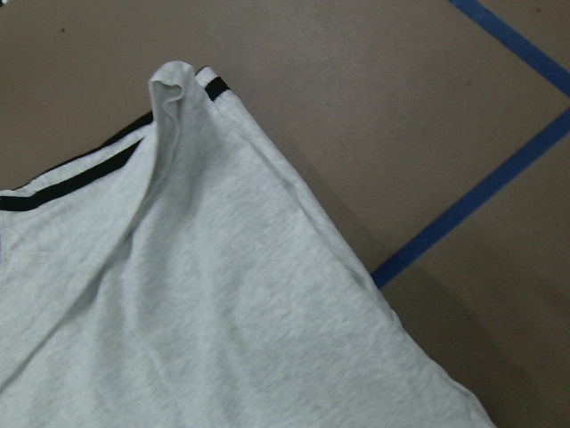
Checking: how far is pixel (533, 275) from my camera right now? Around 21.3 cm.
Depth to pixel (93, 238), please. Close to 30.1 cm.
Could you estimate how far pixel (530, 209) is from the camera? Depth: 21.8 cm.
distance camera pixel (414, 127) The camera is 24.5 cm from pixel (414, 127).
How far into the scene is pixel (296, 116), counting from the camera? The camera is 26.9 cm from pixel (296, 116).
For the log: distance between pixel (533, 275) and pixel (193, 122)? About 22.3 cm.
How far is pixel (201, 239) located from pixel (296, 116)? About 10.2 cm.
